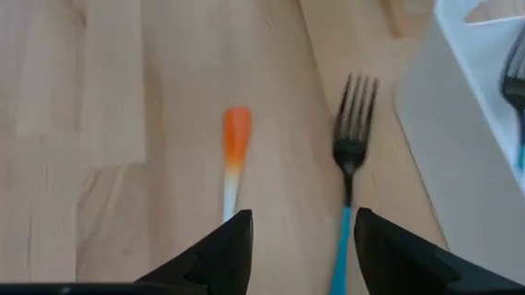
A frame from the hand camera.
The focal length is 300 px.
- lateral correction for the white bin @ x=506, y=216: right
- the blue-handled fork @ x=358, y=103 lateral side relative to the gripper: right
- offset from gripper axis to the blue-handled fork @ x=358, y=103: right by 5 centimetres and up by 2 centimetres
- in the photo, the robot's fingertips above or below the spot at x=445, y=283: above
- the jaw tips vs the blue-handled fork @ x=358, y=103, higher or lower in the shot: lower
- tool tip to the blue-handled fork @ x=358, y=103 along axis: 14 centimetres
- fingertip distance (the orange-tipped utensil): 13 centimetres
